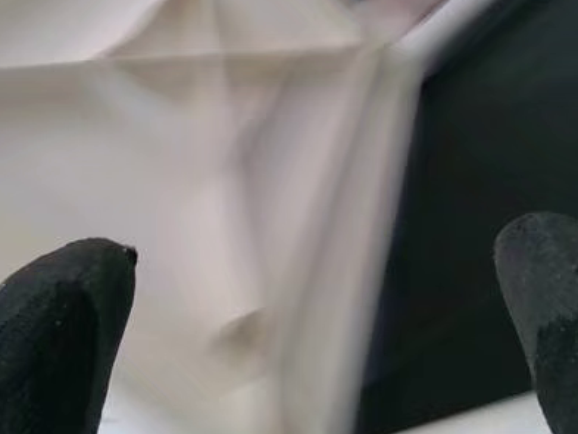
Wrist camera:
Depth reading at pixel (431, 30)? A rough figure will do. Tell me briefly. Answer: I'd say 22 inches.
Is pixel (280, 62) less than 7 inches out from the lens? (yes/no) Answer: no
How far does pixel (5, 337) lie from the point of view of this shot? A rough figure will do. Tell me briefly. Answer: That's 3 inches.
